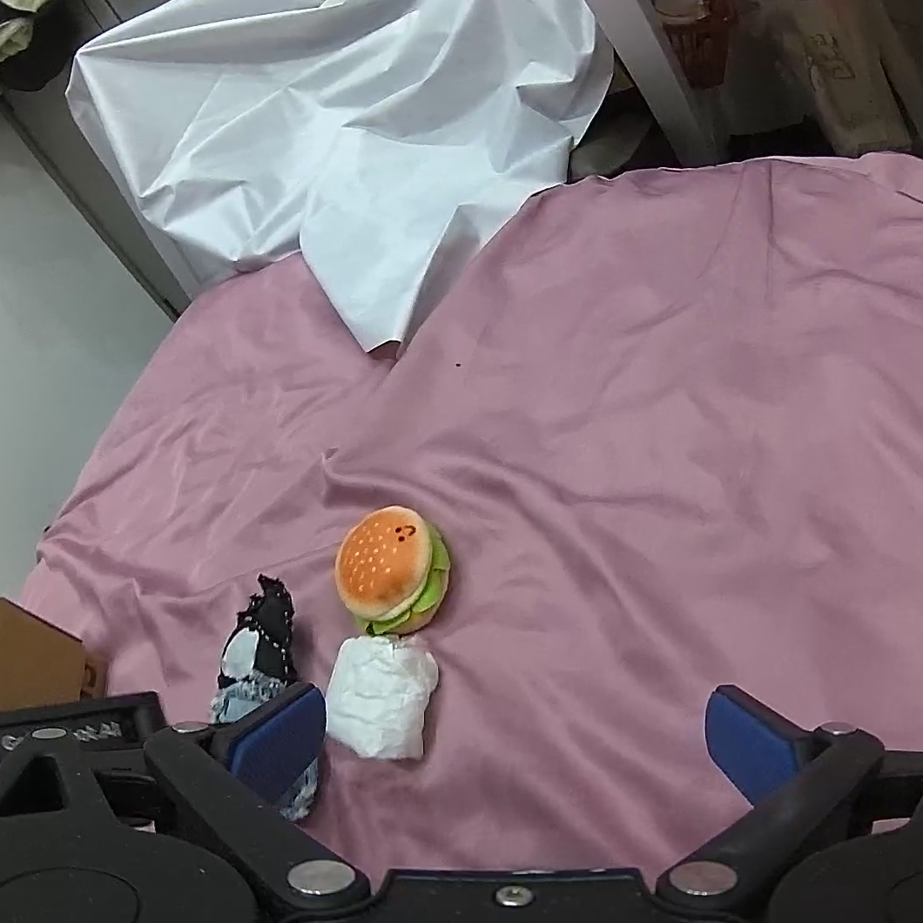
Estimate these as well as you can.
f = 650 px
If the gripper fingers can only open to 2 cm, is the plush hamburger too wide to fit between them?
a: No
b: Yes
b
The plush hamburger is the target. Which way does the brown cardboard box located at (29,661) have to move in the image to reach it, right or left?
a: left
b: right
b
